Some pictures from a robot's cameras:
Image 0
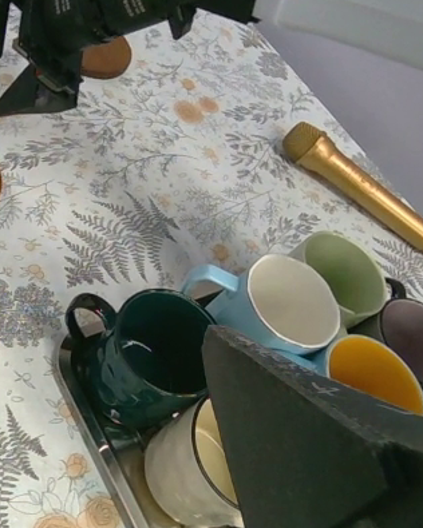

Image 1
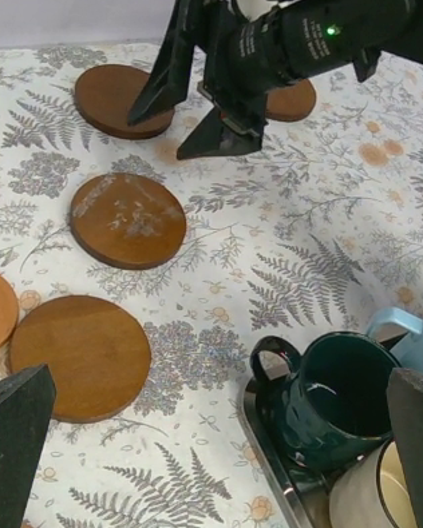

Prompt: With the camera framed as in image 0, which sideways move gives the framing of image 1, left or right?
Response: left

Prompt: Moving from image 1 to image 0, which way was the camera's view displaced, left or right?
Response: right

